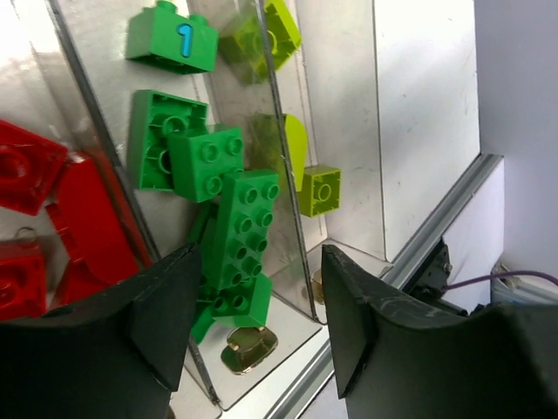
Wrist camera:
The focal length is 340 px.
How much do the fingers need to go left or right to get in line with the long green brick at x=244, y=244? No need to be exact. Answer in a sentence.
Answer:
In the left-right direction, the long green brick at x=244, y=244 is displaced from the claw by 1 cm left.
Need depth of the long green brick at x=244, y=244 from the camera. No need to be exact. Answer in a sentence.
Answer:
The depth of the long green brick at x=244, y=244 is 18 cm.
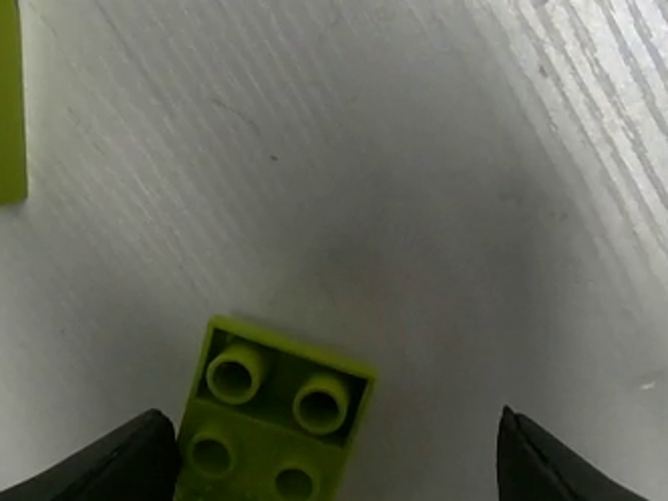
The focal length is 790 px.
How much do the fingers need to go left or right to get in line with the small yellow-green studded plastic brick? No need to be exact. Answer in a sentence.
Answer:
In the left-right direction, the small yellow-green studded plastic brick is displaced from the claw by 1 cm left.
Need depth of the small yellow-green studded plastic brick from the camera. No need to be exact. Answer in a sentence.
Answer:
The depth of the small yellow-green studded plastic brick is 14 cm.
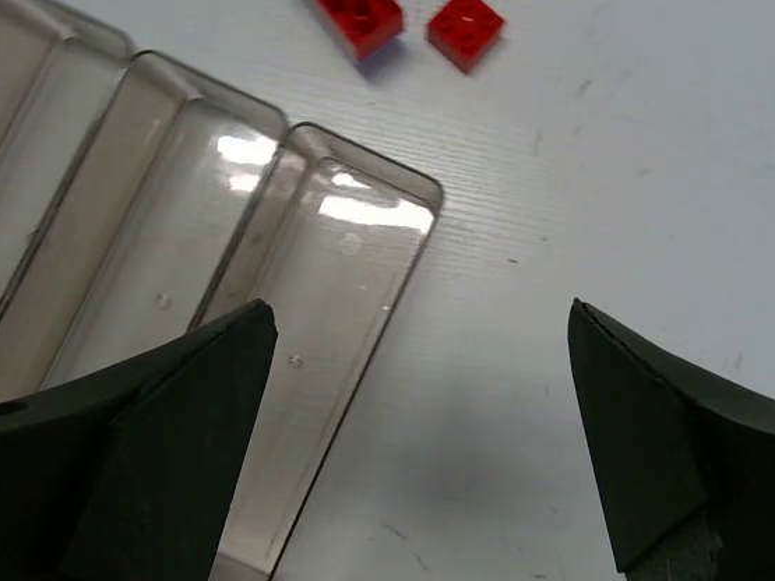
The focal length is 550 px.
How much do the fingers need to go left or right to get in line with the small red brick? No need to be exact. Answer in a sentence.
Answer:
In the left-right direction, the small red brick is displaced from the claw by 2 cm right.
Need depth of the small red brick from the camera. No need to be exact. Tell me briefly.
Answer:
The depth of the small red brick is 30 cm.
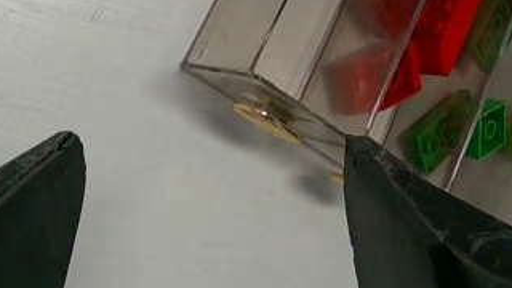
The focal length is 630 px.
How much do the fingers need to go left or right to get in line with the bins at x=263, y=0? No need to be exact. Answer in a sentence.
Answer:
In the left-right direction, the bins at x=263, y=0 are displaced from the claw by 2 cm right.
Need depth of the bins at x=263, y=0 from the camera. No need to be exact. Tell me briefly.
Answer:
The depth of the bins at x=263, y=0 is 30 cm.
